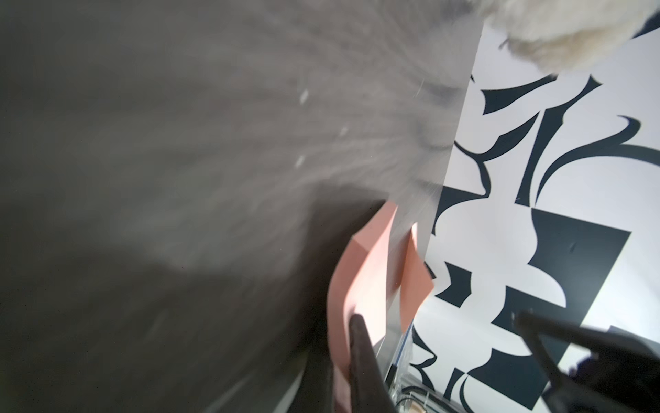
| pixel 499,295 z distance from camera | 500 millimetres |
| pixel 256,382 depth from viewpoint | 62 millimetres |
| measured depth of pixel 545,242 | 439 millimetres |
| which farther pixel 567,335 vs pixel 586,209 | pixel 586,209 |
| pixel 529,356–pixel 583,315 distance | 136 millimetres |
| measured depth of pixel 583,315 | 431 millimetres |
